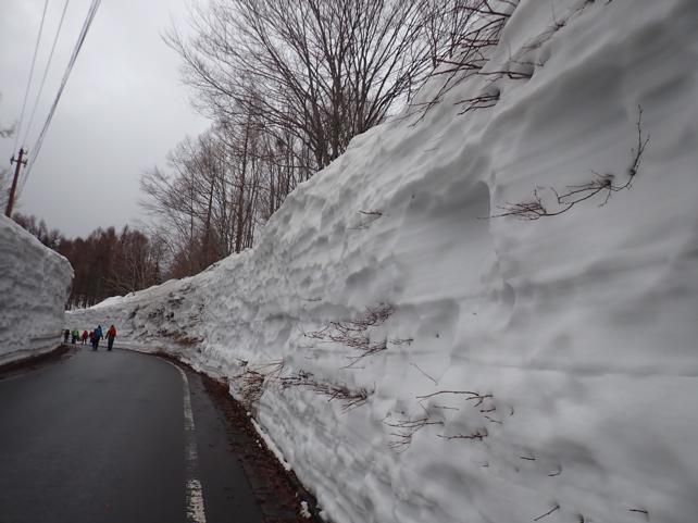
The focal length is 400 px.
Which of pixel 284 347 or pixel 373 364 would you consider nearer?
pixel 373 364

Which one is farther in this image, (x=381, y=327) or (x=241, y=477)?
(x=241, y=477)

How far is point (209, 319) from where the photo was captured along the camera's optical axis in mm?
14688

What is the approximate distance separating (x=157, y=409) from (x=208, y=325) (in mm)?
7725

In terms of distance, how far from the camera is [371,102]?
1087 cm

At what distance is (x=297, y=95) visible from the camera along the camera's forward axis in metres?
10.9

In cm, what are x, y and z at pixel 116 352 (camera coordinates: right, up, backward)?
(-1139, -448, -1939)

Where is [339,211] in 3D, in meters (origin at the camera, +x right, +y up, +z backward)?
(-0.12, 0.65, -5.13)

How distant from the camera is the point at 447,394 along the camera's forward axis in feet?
8.00

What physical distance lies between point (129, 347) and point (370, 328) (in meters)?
24.9

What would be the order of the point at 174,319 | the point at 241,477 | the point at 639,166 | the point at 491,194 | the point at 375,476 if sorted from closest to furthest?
the point at 639,166 → the point at 491,194 → the point at 375,476 → the point at 241,477 → the point at 174,319

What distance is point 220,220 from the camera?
25.1 meters

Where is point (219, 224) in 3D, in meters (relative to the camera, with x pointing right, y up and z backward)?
(-8.24, 2.34, -25.06)

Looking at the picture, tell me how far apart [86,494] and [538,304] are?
421cm

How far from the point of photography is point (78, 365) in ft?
40.8

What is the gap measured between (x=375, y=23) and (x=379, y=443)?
983cm

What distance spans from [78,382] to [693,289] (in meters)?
11.3

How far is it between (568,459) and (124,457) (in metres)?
4.83

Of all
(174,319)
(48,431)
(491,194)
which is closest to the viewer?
(491,194)

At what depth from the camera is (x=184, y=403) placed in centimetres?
773

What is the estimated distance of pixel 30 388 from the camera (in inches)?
317

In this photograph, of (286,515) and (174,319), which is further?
(174,319)

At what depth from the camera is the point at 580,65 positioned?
2.02 m
